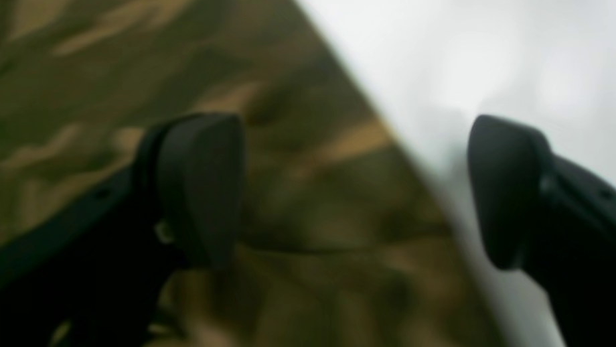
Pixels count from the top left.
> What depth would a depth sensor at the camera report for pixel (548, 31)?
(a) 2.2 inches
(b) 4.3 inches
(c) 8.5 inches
b
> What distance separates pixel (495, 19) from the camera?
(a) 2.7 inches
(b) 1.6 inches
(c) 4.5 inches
c
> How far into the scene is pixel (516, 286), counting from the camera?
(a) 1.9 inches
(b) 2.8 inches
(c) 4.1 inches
c
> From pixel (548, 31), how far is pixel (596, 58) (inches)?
0.7 inches.
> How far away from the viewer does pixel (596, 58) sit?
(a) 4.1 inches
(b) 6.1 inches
a
